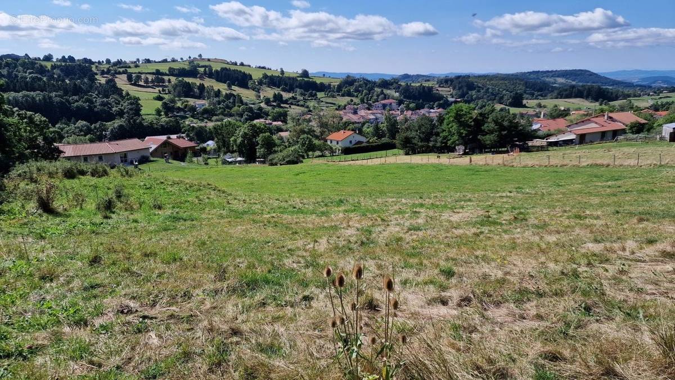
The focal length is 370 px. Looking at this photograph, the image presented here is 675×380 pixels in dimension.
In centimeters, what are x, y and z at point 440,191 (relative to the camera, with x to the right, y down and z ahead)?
(764, 8, 2727)

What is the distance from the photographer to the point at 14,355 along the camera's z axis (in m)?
4.22

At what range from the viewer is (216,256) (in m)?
8.73

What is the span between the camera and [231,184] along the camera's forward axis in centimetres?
3422

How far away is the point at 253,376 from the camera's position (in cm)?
385

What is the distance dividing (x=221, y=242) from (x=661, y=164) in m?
43.5

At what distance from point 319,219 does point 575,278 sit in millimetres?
9977

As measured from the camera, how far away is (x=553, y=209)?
16.2 metres

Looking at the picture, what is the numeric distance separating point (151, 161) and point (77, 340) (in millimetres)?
81664

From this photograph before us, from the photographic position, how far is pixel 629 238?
31.2 ft

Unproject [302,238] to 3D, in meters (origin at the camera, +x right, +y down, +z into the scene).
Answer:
(-1.08, 1.50, 11.27)

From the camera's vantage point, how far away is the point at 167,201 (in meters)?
18.1

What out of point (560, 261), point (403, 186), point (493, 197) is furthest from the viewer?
point (403, 186)

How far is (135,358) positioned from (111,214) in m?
12.0

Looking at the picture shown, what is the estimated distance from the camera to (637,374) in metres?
3.37

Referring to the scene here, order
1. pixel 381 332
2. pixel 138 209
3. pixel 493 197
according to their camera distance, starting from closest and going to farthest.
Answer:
pixel 381 332
pixel 138 209
pixel 493 197

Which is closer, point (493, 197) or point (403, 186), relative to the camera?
point (493, 197)

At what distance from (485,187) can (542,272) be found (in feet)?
76.7

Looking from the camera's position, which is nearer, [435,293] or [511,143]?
[435,293]

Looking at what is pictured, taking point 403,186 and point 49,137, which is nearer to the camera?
point 403,186

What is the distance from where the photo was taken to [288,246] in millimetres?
10289

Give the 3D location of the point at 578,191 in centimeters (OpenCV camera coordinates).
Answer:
(1532, 11, 2341)

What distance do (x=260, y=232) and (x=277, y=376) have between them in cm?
861
